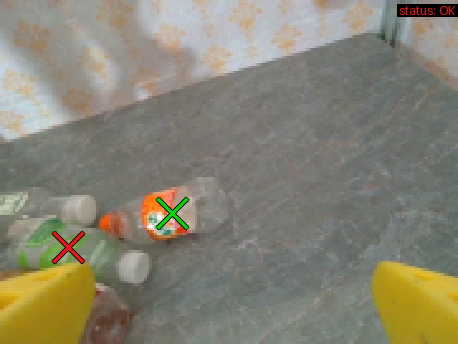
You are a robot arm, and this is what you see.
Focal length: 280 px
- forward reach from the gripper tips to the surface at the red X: 6.2 inches
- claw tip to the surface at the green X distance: 8.4 inches
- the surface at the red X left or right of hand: Left
